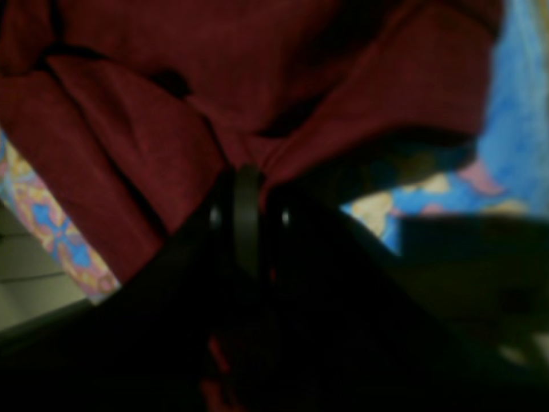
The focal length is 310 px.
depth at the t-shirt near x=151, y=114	13.2 centimetres
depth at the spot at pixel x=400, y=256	11.1 centimetres
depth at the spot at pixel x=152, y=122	13.2 centimetres
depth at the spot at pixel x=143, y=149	13.4 centimetres
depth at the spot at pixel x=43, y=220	19.7 centimetres
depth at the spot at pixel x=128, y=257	14.5 centimetres
